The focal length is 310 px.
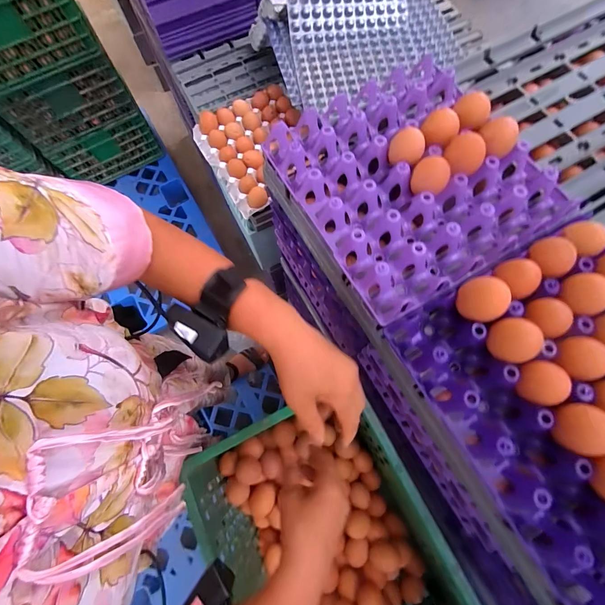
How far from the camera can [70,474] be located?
19.6 centimetres

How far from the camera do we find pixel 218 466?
1.897 feet

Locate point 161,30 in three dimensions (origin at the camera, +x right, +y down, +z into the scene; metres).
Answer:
(-0.387, -0.746, 0.836)

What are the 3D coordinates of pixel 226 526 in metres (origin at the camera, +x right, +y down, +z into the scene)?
(-0.125, 0.366, 0.511)

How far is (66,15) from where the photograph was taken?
3.129 ft

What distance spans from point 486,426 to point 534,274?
0.164 metres

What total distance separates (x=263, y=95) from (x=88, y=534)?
0.916 m

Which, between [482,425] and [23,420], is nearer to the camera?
[23,420]

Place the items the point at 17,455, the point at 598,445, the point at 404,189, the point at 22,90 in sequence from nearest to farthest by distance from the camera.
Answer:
the point at 17,455
the point at 598,445
the point at 404,189
the point at 22,90

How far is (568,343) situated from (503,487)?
0.158 meters

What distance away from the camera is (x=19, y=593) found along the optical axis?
168 mm

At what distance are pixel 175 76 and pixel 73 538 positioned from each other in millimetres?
1105

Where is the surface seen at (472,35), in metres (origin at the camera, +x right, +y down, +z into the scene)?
(0.501, -0.793, 0.925)

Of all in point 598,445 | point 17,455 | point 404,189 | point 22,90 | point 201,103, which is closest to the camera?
point 17,455

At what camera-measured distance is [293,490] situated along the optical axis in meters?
0.360

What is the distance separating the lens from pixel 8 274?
178 millimetres

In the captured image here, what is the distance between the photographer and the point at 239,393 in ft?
4.165

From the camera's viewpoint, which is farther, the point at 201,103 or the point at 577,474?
the point at 201,103

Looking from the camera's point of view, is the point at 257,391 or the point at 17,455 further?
the point at 257,391

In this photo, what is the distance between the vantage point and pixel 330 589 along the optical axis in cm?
57.6

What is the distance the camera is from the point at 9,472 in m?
0.165

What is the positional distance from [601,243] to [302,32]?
713 mm

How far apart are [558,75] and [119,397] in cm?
71.6
